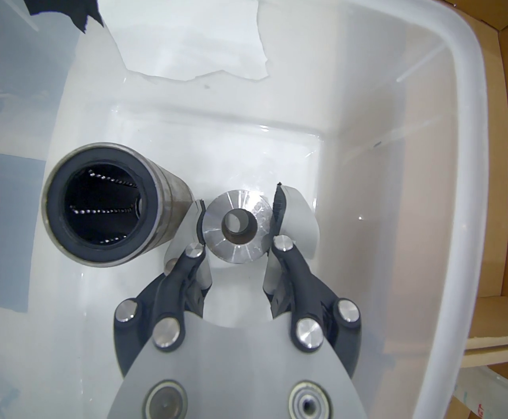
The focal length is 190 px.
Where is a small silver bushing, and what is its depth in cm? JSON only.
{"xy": [216, 233], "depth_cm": 9.6}
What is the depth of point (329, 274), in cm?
12.9
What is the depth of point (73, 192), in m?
0.080
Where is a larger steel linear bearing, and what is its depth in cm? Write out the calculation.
Position in the image: (168, 198)
Opposite edges: (77, 261), (142, 155)
Size in the image = √((142 − 77)² + (261 − 155)²) = 124 px
Real size ≈ 5.0 cm
Depth = focal length × real size ÷ size in the image = 190 × 5.0 ÷ 124 = 7.7 cm
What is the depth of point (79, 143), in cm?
14.0
